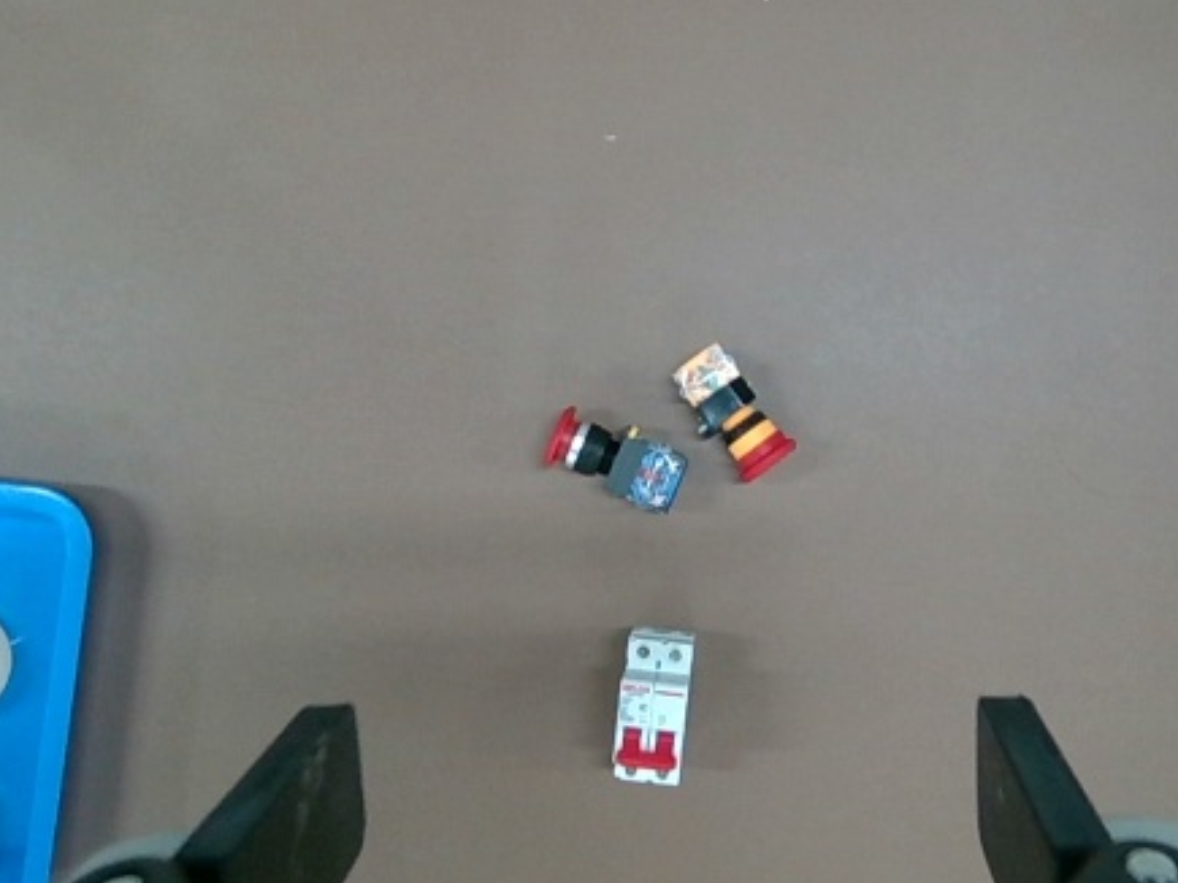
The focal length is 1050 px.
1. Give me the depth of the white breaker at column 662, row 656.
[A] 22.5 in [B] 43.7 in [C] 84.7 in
[A] 22.5 in
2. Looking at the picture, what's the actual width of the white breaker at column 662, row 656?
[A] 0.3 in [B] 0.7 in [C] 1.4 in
[C] 1.4 in
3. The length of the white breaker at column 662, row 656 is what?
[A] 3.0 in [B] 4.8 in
[A] 3.0 in
